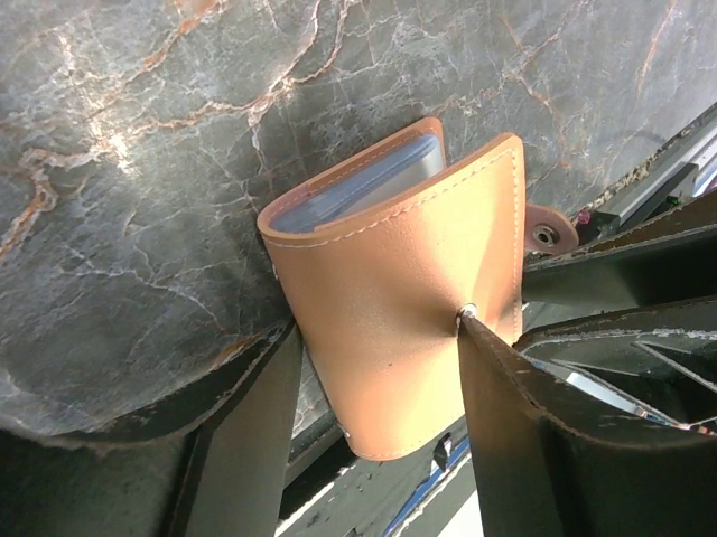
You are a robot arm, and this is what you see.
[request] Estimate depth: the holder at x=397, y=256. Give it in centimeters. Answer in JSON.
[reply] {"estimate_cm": 12.2}
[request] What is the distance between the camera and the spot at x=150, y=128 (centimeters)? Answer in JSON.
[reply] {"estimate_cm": 10.6}
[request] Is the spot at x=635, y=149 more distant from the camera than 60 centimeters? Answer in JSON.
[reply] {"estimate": false}
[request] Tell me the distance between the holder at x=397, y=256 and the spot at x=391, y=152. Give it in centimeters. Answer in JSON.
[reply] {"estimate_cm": 4.6}
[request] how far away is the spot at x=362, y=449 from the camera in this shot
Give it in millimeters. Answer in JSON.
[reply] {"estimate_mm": 173}
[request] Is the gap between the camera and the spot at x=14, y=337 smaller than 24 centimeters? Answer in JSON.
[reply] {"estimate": true}
